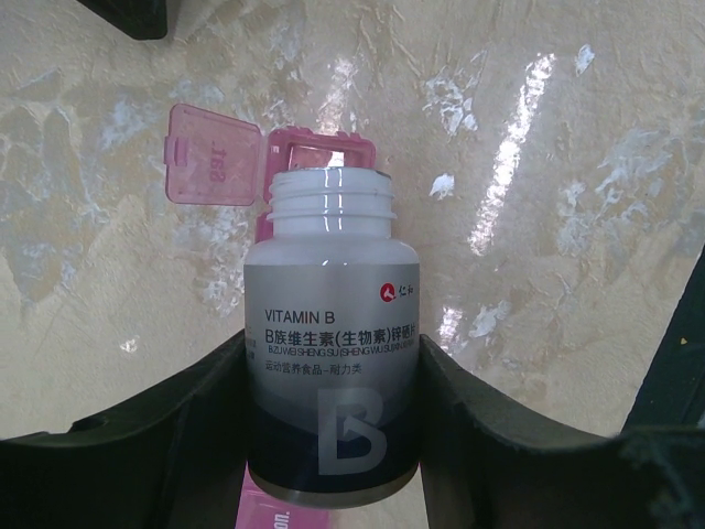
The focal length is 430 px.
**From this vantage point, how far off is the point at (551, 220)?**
The depth at the point at (551, 220) is 172 mm.

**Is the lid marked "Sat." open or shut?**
It is open.

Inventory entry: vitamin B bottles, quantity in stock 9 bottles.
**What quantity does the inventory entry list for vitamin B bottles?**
9 bottles

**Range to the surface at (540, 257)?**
The surface at (540, 257) is at a depth of 174 mm.

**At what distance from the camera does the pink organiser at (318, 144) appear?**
From where the picture was taken, the pink organiser at (318, 144) is about 153 mm away.

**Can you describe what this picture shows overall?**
A gripper with dark jaws is holding a vitamin bottle above a glossy, beige, marble-patterned surface. A pink translucent plastic organiser lies partly hidden behind the bottle. Dark objects show at the edges of the view, and light reflects off the surface.

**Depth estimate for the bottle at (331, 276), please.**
In this image, the depth of the bottle at (331, 276) is roughly 105 mm.

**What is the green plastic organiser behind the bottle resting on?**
The organiser is pink, not green, and it rests on a shiny beige marble-patterned surface.

